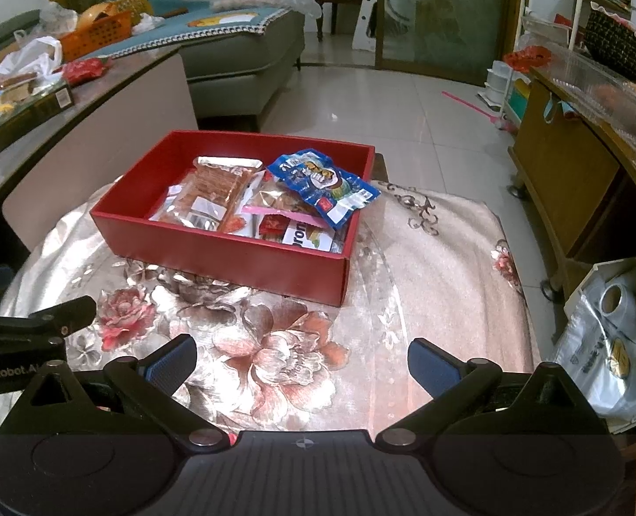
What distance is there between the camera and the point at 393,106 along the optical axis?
1.256 meters

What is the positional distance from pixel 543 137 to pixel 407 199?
508 millimetres

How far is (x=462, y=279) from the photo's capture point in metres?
0.326

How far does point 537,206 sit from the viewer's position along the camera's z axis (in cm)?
65.0

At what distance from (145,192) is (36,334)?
0.324 metres

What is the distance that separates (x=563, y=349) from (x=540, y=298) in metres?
0.259

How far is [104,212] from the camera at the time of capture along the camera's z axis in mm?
318

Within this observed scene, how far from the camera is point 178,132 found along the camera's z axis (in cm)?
41.2

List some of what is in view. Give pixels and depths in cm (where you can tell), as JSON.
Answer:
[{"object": "floral-cloth table", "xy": [437, 275], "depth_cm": 33.0}, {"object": "white bag", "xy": [612, 354]}, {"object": "red box", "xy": [226, 256], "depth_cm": 28.7}, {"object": "wooden cabinet", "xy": [568, 175], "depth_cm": 51.4}, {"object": "blue packet", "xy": [323, 186], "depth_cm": 29.2}]

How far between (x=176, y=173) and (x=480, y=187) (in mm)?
833

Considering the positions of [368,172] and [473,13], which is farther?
[473,13]

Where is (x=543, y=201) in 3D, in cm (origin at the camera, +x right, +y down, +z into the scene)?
(53.1, -13.6, 62.6)

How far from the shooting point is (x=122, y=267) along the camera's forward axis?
0.335m

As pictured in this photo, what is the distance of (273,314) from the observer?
30.1 centimetres

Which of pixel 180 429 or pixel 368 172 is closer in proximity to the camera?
pixel 180 429

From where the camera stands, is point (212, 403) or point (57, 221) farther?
point (57, 221)

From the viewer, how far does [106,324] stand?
285 mm

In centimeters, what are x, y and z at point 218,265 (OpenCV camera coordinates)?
(-9.5, 0.7, 30.3)
